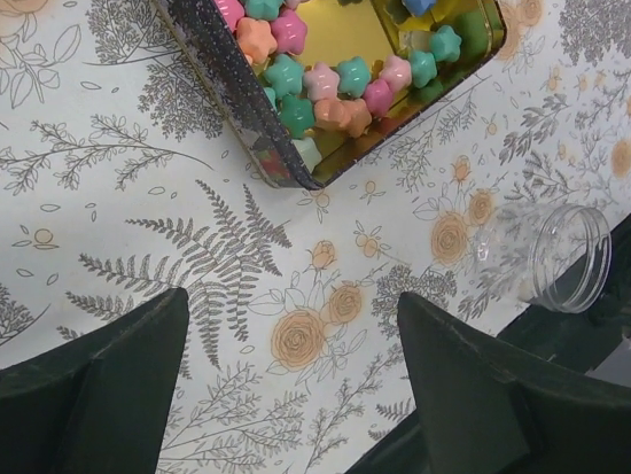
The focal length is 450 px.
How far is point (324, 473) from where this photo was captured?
314 mm

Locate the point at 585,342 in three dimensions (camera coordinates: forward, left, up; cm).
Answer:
(47.9, -28.4, -11.1)

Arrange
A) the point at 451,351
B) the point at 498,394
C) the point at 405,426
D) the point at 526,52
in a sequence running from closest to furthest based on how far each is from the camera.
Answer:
the point at 498,394, the point at 451,351, the point at 405,426, the point at 526,52

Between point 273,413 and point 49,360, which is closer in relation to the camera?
point 49,360

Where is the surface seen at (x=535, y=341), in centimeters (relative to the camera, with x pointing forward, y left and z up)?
(43.2, -20.9, -9.9)

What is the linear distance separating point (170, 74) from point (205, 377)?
0.171 metres

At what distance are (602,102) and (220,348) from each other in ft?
1.421

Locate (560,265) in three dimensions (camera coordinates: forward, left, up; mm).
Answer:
(438, -234, -28)

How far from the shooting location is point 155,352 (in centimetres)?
11.5

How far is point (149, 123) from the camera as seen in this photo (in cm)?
23.1

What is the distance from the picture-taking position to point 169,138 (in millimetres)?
237

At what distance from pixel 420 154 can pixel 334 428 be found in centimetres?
20.6

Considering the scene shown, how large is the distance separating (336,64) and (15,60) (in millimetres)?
174

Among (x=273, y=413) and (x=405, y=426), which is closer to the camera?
(x=273, y=413)

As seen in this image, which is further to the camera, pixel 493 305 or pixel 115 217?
pixel 493 305

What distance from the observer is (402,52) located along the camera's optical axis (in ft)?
1.000

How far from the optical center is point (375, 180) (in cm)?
31.2

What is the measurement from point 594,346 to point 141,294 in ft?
1.562

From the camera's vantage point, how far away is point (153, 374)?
0.371 feet

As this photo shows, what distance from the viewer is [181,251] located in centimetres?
24.6

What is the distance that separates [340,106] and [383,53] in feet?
0.226

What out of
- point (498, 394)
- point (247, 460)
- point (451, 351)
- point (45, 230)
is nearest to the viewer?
point (498, 394)

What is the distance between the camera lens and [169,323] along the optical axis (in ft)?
0.417
